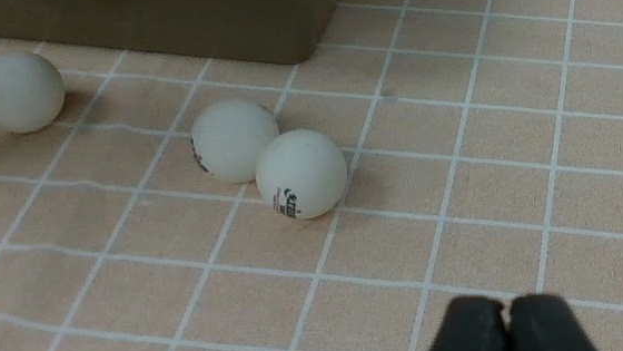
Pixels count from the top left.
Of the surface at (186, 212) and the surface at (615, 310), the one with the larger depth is the surface at (186, 212).
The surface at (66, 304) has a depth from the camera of 46 cm.
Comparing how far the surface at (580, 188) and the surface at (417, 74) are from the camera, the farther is the surface at (417, 74).
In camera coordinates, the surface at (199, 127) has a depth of 48 cm.
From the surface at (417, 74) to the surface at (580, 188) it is 12 cm.
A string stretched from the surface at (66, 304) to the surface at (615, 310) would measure 23 cm.
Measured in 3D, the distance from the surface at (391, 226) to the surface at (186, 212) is 10 cm.
